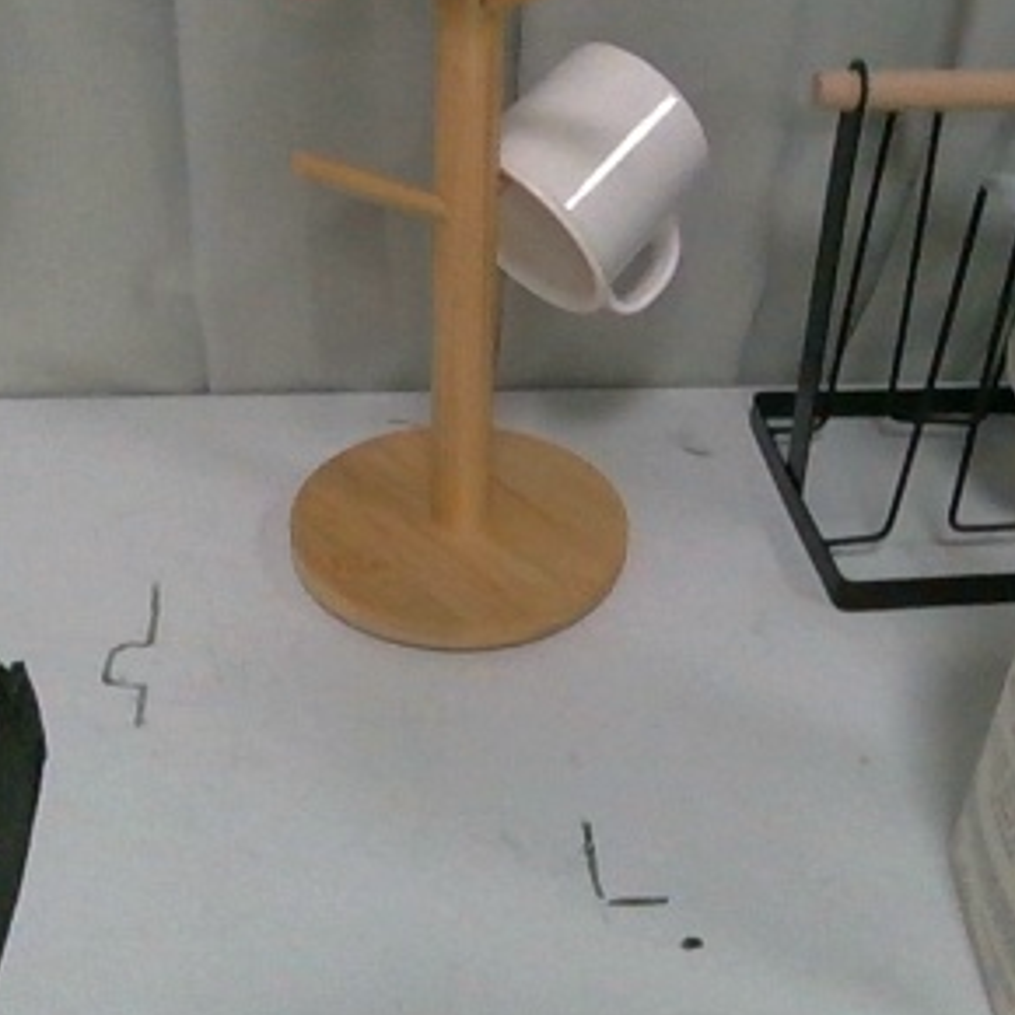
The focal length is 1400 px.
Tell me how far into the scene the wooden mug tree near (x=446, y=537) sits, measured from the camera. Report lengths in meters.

Roughly 0.508 m.

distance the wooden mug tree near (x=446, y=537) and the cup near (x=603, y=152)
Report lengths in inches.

Roughly 5.9 in.

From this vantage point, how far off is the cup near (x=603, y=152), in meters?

Roughly 0.458 m.

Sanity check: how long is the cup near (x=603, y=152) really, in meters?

Roughly 0.091 m.

